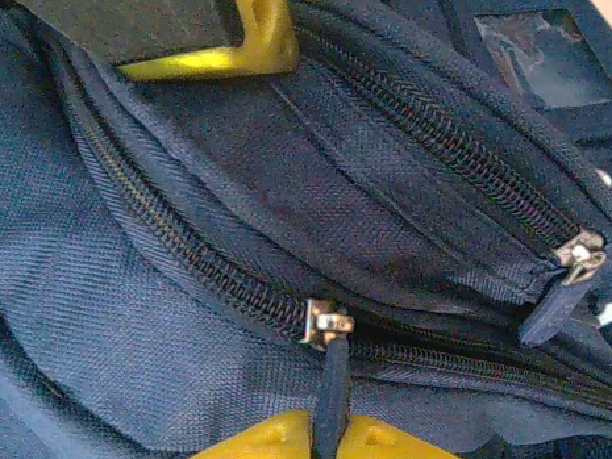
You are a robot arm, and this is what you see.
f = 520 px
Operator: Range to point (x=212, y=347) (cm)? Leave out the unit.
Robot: 10.6
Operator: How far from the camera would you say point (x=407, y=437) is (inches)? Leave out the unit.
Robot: 3.1
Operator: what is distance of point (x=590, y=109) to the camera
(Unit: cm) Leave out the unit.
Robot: 31.2
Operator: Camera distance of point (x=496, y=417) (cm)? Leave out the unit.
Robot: 13.8
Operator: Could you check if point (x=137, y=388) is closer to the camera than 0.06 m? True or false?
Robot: false
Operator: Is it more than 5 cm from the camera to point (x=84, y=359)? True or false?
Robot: true
